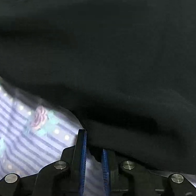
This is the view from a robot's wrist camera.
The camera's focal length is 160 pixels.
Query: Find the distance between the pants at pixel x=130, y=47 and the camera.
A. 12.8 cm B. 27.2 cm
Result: A. 12.8 cm
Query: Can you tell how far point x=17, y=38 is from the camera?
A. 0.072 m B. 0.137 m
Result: B. 0.137 m
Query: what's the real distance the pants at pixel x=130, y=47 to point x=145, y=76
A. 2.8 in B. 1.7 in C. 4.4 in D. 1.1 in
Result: D. 1.1 in
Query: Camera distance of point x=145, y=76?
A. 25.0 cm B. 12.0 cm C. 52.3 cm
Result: B. 12.0 cm
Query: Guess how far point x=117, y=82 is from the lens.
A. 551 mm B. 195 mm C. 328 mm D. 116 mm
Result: D. 116 mm
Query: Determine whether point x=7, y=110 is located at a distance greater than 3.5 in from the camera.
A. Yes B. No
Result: A. Yes
